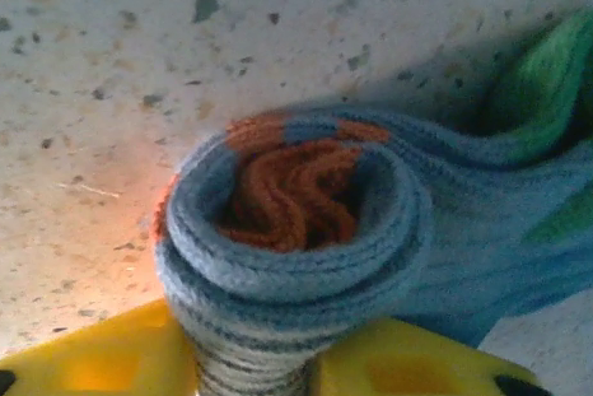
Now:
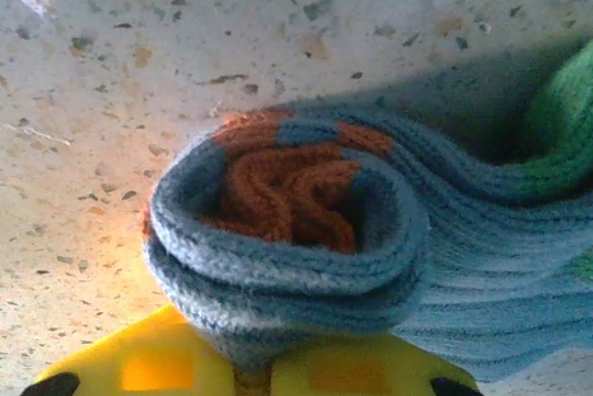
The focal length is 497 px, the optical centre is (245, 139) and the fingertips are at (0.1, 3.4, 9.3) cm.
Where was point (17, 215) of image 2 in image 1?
[46, 274]
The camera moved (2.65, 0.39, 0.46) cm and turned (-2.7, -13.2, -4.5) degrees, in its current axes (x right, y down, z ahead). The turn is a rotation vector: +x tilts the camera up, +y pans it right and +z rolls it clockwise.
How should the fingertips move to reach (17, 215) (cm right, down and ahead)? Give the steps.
Match in image 1: (46, 274)
Lens distortion: small
Without the rotation = (46, 274) rotated by (2.7, 13.2, 4.5) degrees = (163, 231)
Shift in x = 163 - 17 = 146 px
Pixels from centre = 163 - 245 = -82 px
Depth = (focal length * move right - pixels from centre * move ahead) / shift = (497 * 2.65 - (-82) * 0.46) / 146 = (1317.05 - (-37.72)) / 146 = 1354.77 / 146 = 9.3 cm
Right of the camera = (x - centre x) * depth / focal length = (17 - 245) * 9.3 / 497 = -4.3 cm
Down from the camera = (y - centre y) * depth / focal length = (215 - 139) * 9.3 / 497 = 1.4 cm
Offset = (right, down, depth) - fingertips = (-4.3, 1.4, 9.3) - (0.1, 3.4, 9.3) = (-4.4, -2.0, 0.0) cm
Between the fingers? maybe
